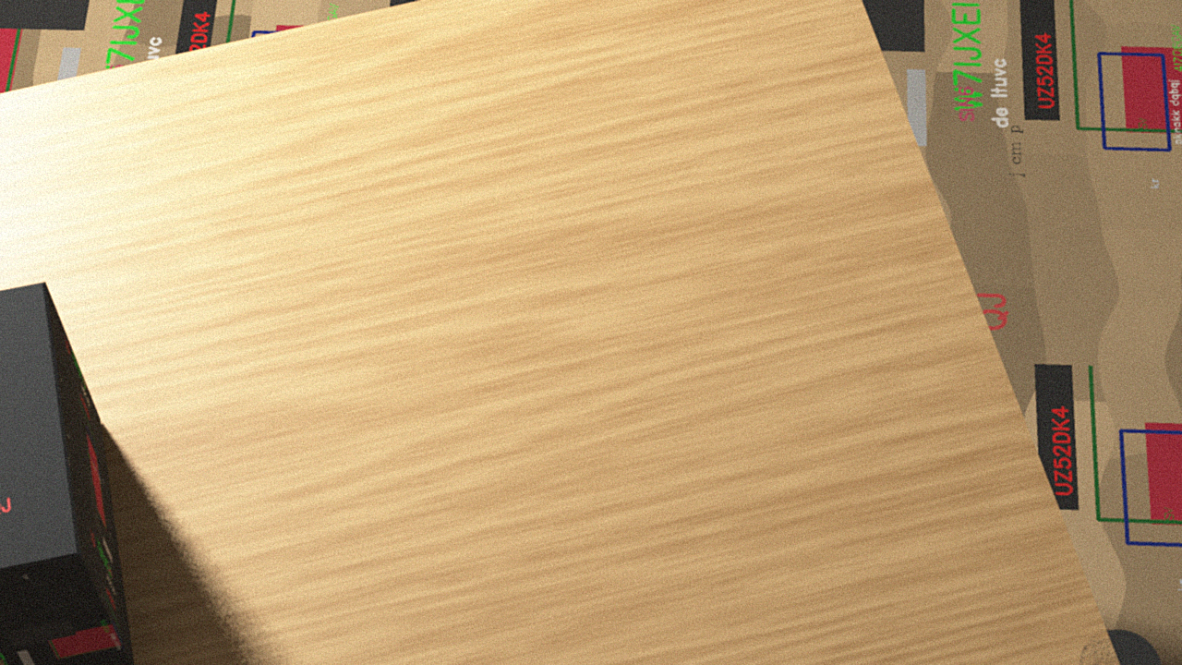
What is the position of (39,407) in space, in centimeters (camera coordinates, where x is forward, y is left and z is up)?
(62.9, 13.3, -1.8)

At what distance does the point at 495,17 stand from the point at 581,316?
0.106 meters

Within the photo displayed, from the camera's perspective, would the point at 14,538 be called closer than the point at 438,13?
Yes

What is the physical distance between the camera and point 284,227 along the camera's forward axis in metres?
0.741

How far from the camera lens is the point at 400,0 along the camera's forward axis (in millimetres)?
1372

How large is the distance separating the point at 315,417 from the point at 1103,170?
69.2 cm

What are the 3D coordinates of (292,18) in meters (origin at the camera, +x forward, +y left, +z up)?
(1.368, 0.156, 0.165)

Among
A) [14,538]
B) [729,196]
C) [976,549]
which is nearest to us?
[14,538]

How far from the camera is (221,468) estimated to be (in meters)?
0.703

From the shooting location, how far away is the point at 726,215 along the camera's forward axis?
740 mm

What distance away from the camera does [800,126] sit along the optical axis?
754 millimetres

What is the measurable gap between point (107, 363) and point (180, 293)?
2.9 cm

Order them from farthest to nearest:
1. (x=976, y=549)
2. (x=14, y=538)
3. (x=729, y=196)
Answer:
(x=729, y=196) → (x=976, y=549) → (x=14, y=538)

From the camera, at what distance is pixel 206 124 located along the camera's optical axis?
29.90 inches

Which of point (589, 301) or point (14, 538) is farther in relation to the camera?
point (589, 301)

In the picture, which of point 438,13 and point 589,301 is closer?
point 589,301

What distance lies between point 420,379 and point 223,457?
0.188ft

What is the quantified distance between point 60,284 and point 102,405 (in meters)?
0.042

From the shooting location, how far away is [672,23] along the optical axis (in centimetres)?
77.3

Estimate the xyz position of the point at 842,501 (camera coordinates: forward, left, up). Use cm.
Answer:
(69.4, -6.7, -4.5)

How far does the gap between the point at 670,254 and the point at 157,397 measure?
148mm

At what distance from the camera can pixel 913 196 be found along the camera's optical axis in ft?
2.432

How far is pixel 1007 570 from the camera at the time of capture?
2.241 feet
